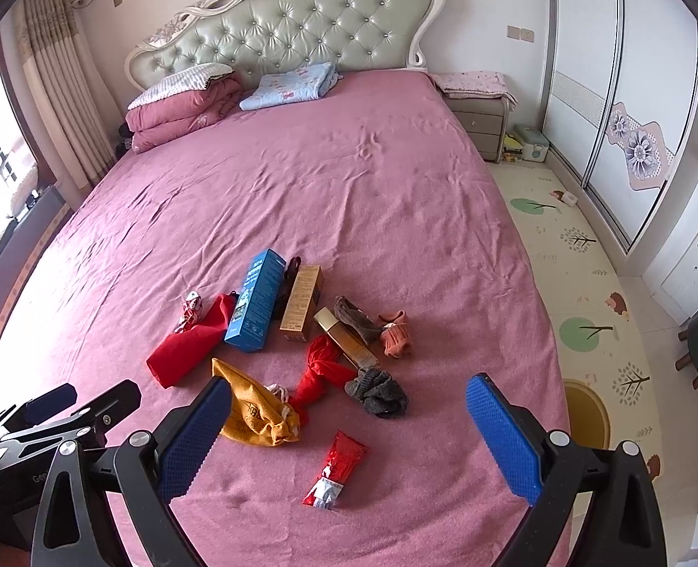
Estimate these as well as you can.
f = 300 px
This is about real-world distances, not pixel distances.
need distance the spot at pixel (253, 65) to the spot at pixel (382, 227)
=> 165.3 cm
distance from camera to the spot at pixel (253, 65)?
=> 140.7 cm
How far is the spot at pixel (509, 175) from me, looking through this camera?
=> 153.4 cm
